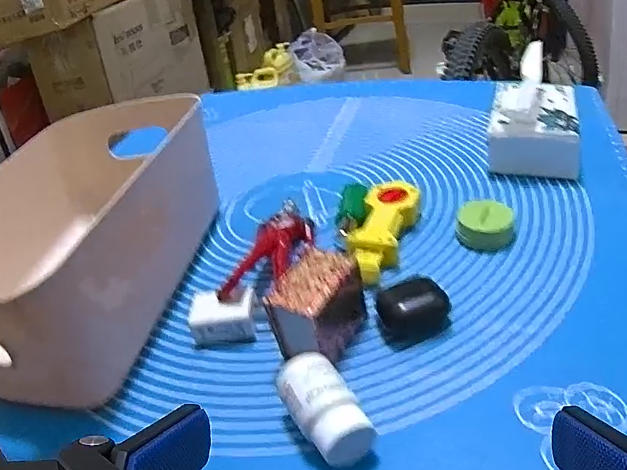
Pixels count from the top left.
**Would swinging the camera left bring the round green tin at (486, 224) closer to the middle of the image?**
no

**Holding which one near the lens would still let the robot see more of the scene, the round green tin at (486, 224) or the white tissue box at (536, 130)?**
the round green tin

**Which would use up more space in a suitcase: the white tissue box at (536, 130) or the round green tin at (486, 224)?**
the white tissue box

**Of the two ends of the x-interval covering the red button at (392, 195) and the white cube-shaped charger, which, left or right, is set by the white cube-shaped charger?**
left

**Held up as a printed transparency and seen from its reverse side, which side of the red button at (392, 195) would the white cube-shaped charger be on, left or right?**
right

